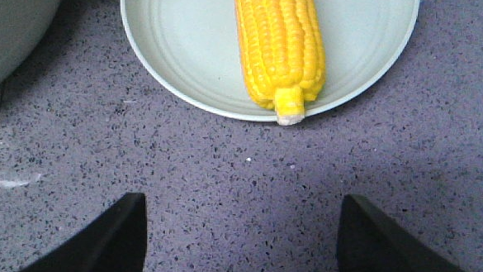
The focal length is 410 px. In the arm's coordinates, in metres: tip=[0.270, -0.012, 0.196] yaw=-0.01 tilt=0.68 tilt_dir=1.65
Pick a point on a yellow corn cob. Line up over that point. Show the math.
Yellow corn cob: pixel (280, 35)
Going straight down, the gripper lands at: (256, 237)
Offset right in the picture ~ 0.013 m
Offset up in the picture ~ 0.105 m
Picture right, in the arm's axes = (cos(yaw), sin(yaw)) = (cos(-0.01), sin(-0.01)) = (1.000, -0.010)
Picture up, in the arm's axes = (-sin(yaw), cos(yaw)) = (0.010, 1.000)
Move = offset right * picture right + offset up * picture up = 0.013 * (1.000, -0.010) + 0.105 * (0.010, 1.000) = (0.014, 0.105) m
Target = tip + move = (0.270, -0.012) + (0.014, 0.105) = (0.284, 0.093) m
Distance to move = sqrt(0.014**2 + 0.105**2) = 0.106 m
Lined up already (within 0.02 m)? 0.106 >= 0.02, so no
